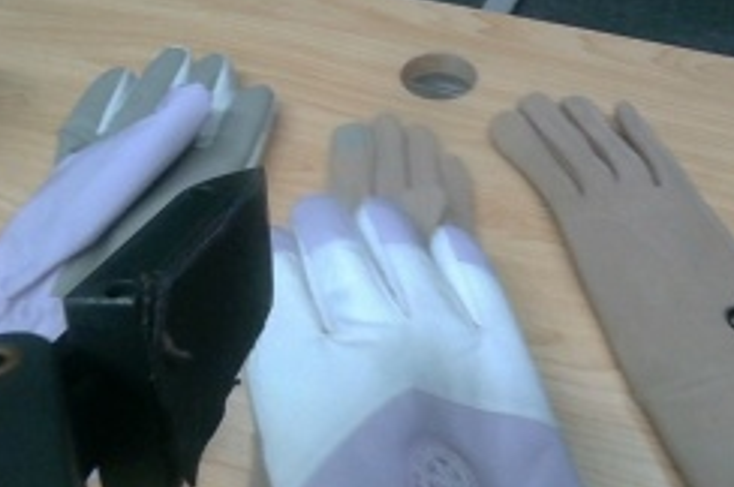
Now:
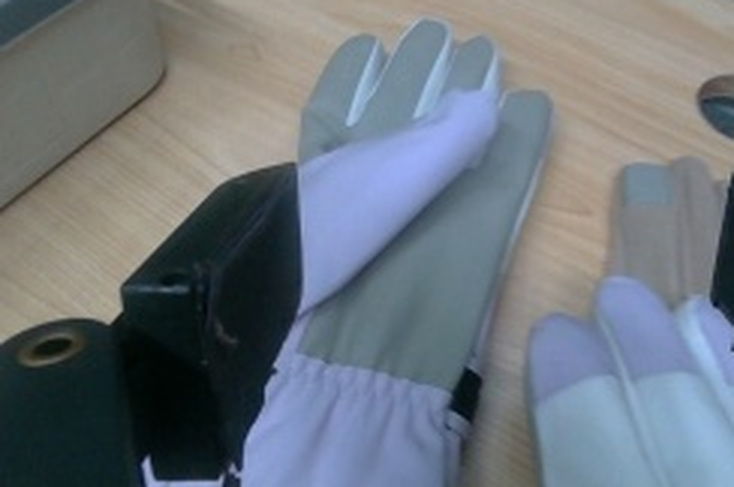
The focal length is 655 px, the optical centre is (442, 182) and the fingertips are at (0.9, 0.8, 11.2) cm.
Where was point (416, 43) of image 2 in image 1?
[160, 67]
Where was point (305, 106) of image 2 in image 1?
[62, 128]
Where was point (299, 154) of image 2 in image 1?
[54, 163]
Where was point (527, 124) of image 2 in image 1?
[251, 109]
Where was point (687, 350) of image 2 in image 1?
[355, 229]
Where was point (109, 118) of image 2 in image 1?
out of view
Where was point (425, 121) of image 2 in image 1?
[151, 115]
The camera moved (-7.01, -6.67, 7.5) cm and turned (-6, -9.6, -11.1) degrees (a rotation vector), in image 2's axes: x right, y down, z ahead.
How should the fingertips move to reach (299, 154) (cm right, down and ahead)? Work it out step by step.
Same point in image 1: (54, 163)
Lens distortion: small
Corrected for the turn = (54, 163) rotated by (6, 9.6, 11.1) degrees = (202, 39)
Parallax in y = 39 − 154 = -115 px
Pixels from centre = 39 − 182 = -143 px
Depth = (focal length × move down − pixels from centre × move ahead) / parallax = (655 × (-6.67) − (-143) × 7.5) / (-115) = (-4368.85 − (-1072.5)) / (-115) = -3296.35 / (-115) = 28.7 cm
Right of the camera = (x − centre x) × depth / focal length = (299 − 442) × 28.7 / 655 = -6.3 cm
Down from the camera = (y − centre y) × depth / focal length = (154 − 182) × 28.7 / 655 = -1.2 cm
Offset = (right, down, depth) − fingertips = (-6.3, -1.2, 28.7) − (0.9, 0.8, 11.2) = (-7.2, -2.0, 17.5) cm
Between the fingers? no
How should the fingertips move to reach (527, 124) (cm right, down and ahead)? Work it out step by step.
Same point in image 1: (251, 109)
Lens distortion: small
Corrected for the turn = (251, 109) rotated by (6, 9.6, 11.1) degrees = (386, 17)
Parallax in x = 386 − 527 = -141 px
Pixels from centre = 386 − 442 = -56 px
Depth = (focal length × move right − pixels from centre × move ahead) / parallax = (655 × (-7.01) − (-56) × 7.5) / (-141) = (-4591.55 − (-420)) / (-141) = -4171.55 / (-141) = 29.6 cm
Right of the camera = (x − centre x) × depth / focal length = (527 − 442) × 29.6 / 655 = 3.8 cm
Down from the camera = (y − centre y) × depth / focal length = (124 − 182) × 29.6 / 655 = -2.6 cm
Offset = (right, down, depth) − fingertips = (3.8, -2.6, 29.6) − (0.9, 0.8, 11.2) = (2.9, -3.4, 18.4) cm
Between the fingers? no
